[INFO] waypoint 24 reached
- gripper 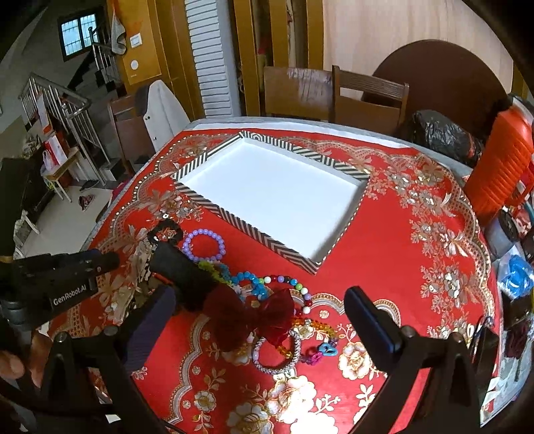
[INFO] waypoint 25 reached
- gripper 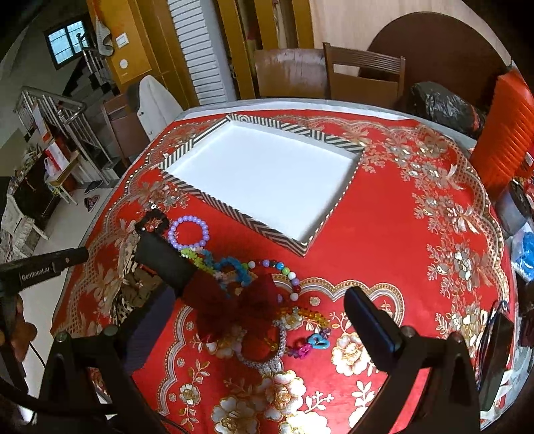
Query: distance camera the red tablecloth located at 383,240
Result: 24.5 cm
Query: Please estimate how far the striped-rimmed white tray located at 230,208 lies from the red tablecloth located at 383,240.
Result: 21.7 cm
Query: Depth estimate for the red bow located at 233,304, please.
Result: 20.5 cm
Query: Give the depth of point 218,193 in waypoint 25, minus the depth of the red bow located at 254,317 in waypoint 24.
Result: 11.9 cm
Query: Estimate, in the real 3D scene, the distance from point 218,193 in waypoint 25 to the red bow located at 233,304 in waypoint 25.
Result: 19.7 cm
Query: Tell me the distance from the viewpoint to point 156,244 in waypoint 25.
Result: 26.0 cm
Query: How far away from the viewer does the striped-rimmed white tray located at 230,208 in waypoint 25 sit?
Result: 27.3 cm
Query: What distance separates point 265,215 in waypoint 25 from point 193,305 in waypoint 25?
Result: 15.8 cm
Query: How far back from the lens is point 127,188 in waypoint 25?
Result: 40.9 cm
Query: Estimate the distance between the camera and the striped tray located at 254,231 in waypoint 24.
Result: 29.4 cm
